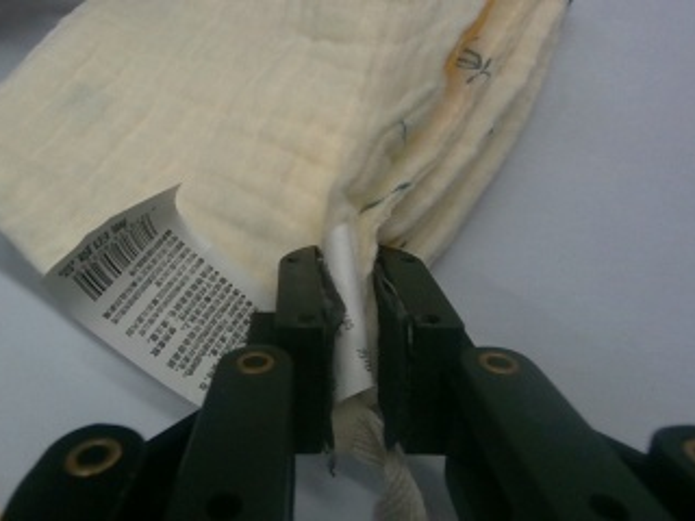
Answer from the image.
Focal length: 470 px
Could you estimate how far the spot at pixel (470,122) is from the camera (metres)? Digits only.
0.137

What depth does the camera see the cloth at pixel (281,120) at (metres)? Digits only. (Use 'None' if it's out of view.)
0.165

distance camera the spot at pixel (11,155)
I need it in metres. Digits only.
0.163

